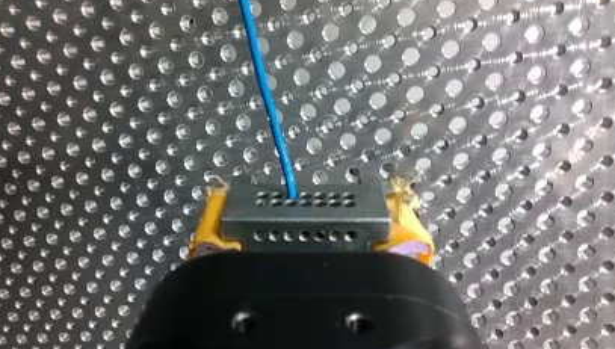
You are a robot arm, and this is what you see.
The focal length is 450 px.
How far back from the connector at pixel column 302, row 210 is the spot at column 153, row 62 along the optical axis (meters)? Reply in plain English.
0.149m farther.
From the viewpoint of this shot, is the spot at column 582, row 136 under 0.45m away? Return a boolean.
True
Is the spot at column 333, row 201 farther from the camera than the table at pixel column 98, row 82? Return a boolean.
False
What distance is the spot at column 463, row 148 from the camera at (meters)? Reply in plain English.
I'd say 0.247m.
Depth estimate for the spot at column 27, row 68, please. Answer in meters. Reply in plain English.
Close to 0.282m.
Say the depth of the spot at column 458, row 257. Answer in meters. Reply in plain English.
Depth: 0.265m.
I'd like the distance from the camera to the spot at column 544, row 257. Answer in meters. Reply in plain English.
Somewhere near 0.255m.
